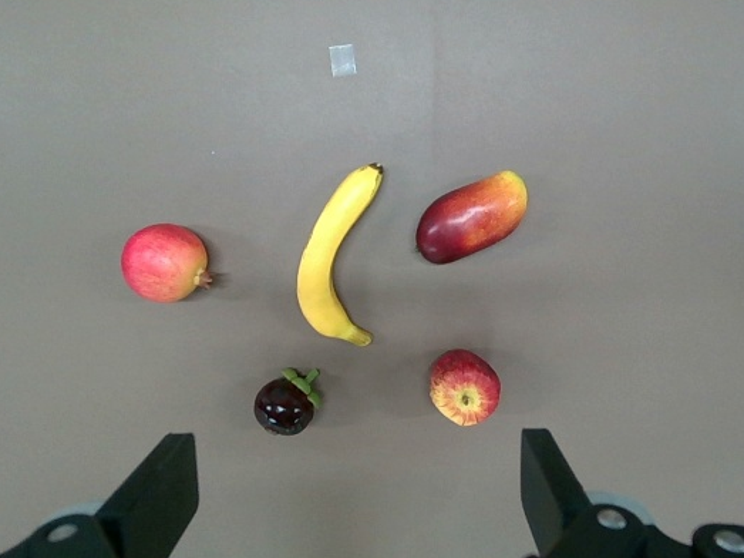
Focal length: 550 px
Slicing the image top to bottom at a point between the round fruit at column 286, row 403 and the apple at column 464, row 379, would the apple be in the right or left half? Right
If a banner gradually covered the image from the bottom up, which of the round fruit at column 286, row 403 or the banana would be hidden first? The round fruit
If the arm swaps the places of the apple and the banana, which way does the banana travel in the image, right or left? Right
